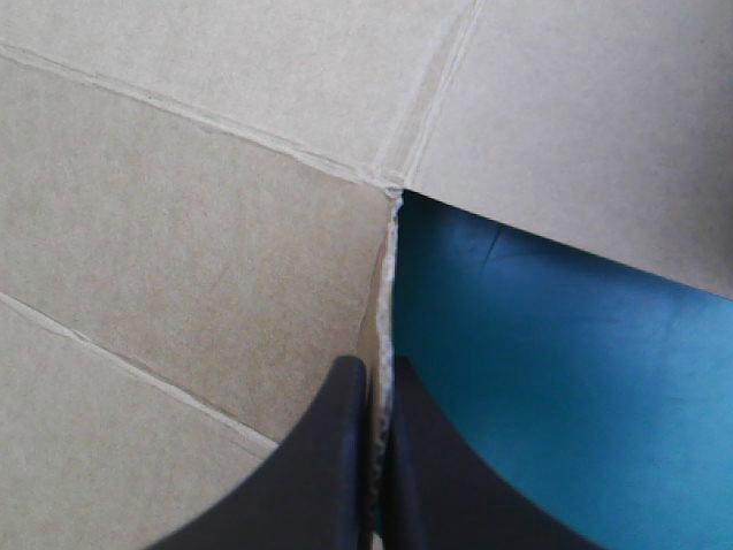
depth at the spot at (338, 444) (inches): 3
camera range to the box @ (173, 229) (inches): 9
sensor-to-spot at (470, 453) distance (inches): 3
